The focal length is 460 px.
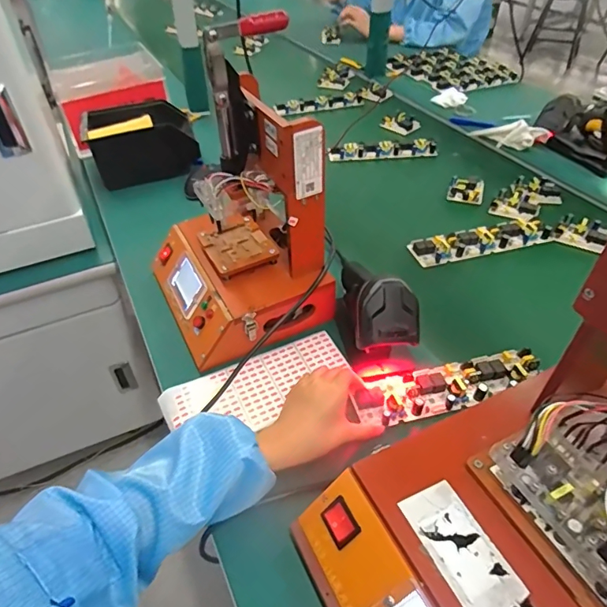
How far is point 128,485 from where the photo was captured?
42.9cm

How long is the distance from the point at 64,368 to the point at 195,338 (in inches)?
22.81

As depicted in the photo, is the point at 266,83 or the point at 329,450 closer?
the point at 329,450

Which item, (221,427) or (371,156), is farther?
(371,156)

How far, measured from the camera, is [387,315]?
1.783 ft

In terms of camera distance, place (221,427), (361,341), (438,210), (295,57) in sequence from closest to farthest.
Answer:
(221,427) → (361,341) → (438,210) → (295,57)

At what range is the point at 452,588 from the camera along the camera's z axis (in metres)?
0.347

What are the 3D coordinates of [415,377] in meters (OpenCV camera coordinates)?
(0.138, 0.092, 0.577)

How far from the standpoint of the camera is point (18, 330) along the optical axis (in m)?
0.902

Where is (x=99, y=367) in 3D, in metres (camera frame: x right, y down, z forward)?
(-0.494, 0.156, 1.068)

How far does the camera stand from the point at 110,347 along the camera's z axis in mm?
1051

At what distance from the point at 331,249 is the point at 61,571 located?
0.492 meters

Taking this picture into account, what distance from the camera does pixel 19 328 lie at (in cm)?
89.9

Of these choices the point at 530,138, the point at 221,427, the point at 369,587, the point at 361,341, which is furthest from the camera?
the point at 530,138

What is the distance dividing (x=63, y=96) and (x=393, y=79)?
2.971 feet

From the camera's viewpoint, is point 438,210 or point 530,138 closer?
point 438,210

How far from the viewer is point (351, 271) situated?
690 millimetres

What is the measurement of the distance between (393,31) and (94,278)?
1372 mm

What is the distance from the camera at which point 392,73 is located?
140.4 centimetres

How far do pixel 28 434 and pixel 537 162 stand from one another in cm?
130.6

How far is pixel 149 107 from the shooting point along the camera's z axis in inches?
40.42

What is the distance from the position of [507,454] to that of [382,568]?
0.456ft

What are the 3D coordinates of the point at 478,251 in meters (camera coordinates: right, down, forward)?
(0.289, -0.085, 0.791)
